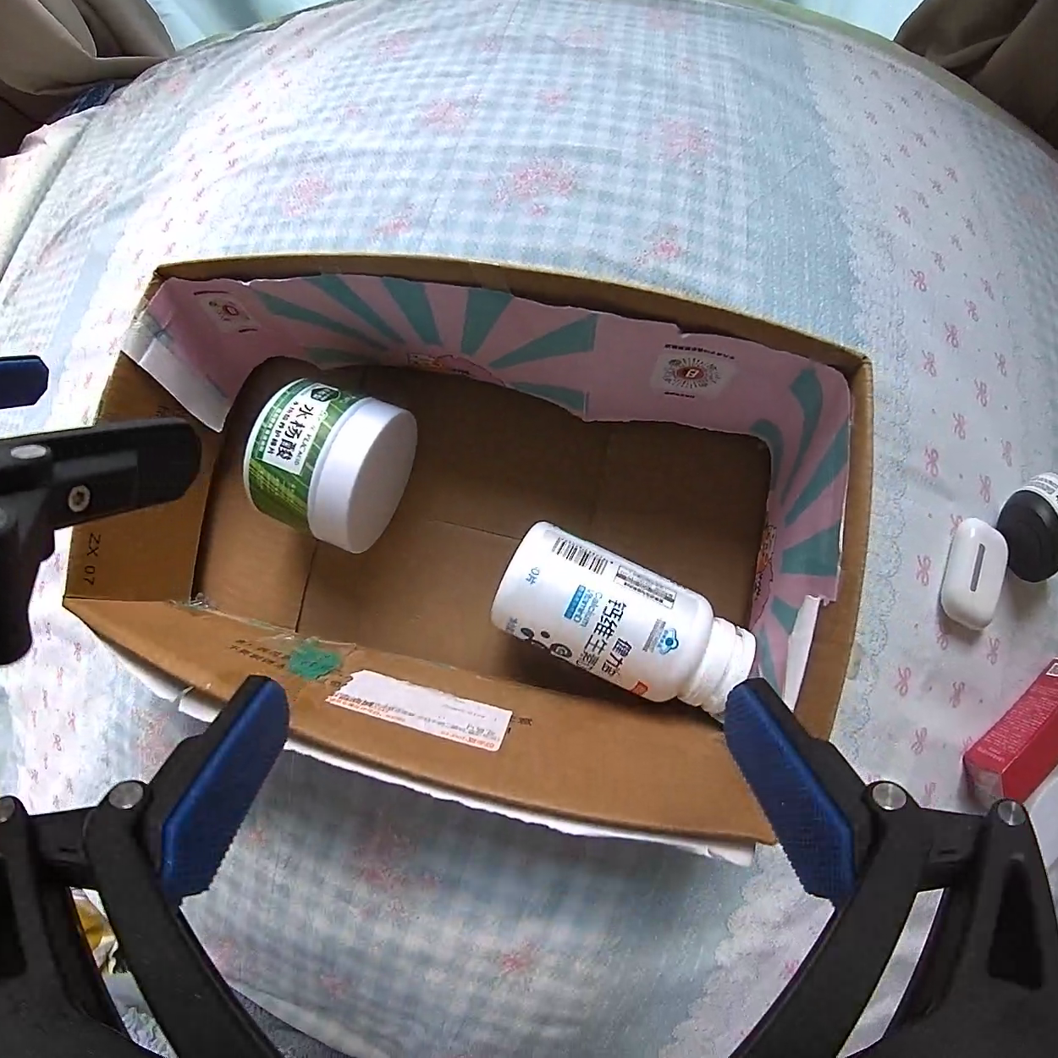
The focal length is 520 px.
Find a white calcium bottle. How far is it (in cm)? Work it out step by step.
Position in the image: (602, 613)
Edge pixels: (601, 676), (651, 572)
Apparent span = √((651 - 601)² + (676 - 572)²) = 115 px
Real span ≈ 4.5 cm
Depth = focal length · real span / apparent span = 520 · 4.5 / 115 = 20.3 cm
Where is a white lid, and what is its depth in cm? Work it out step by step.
Position in the image: (366, 456)
Edge pixels: (334, 544), (388, 404)
Apparent span = √((388 - 334)² + (544 - 404)²) = 150 px
Real span ≈ 6.2 cm
Depth = focal length · real span / apparent span = 520 · 6.2 / 150 = 21.5 cm
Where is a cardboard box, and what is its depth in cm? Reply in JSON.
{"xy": [202, 586], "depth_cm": 27.1}
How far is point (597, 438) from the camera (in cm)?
24.3
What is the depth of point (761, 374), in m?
0.170
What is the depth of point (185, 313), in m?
0.213
